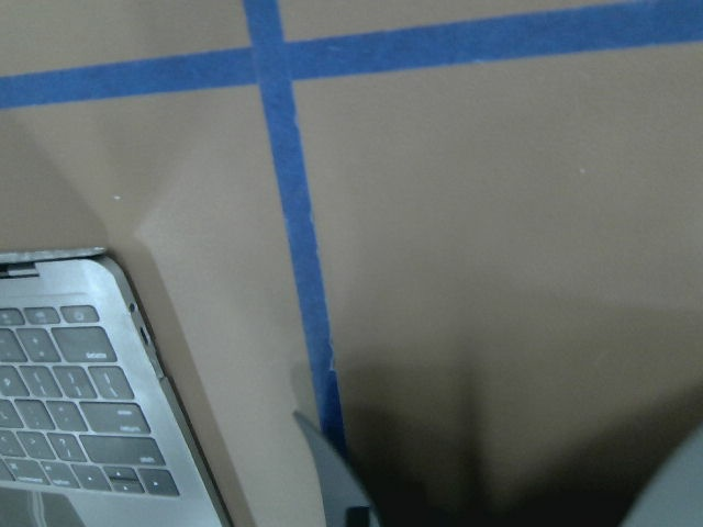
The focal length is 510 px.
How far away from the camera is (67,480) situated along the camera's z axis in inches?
9.72

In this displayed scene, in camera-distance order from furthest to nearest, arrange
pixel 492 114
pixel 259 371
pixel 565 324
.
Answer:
pixel 259 371 → pixel 565 324 → pixel 492 114

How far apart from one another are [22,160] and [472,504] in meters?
0.211

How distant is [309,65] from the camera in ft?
0.455

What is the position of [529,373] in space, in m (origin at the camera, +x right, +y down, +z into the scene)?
(0.058, 0.037, 0.165)

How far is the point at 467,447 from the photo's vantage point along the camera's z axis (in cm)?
18.6

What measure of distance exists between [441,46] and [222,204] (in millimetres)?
83

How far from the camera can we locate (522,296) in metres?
0.154

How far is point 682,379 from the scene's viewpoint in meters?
0.153

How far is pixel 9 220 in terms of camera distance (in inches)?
7.58

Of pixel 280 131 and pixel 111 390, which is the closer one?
pixel 280 131

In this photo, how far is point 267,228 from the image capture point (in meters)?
0.166

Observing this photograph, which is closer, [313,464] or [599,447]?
[599,447]

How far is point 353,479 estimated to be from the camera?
162 mm

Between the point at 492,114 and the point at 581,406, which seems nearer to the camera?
the point at 492,114

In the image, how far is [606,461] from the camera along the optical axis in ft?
0.568

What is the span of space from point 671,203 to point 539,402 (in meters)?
0.075

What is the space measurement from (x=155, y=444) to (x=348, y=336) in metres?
0.106

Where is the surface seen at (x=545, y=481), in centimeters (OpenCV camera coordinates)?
(7.0, 8.0, 18.4)

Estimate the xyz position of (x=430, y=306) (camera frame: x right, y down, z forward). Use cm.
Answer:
(2.5, 1.5, 16.3)

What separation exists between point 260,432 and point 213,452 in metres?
0.031

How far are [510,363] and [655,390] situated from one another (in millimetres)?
44

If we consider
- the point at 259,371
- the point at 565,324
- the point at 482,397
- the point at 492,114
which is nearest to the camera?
the point at 492,114
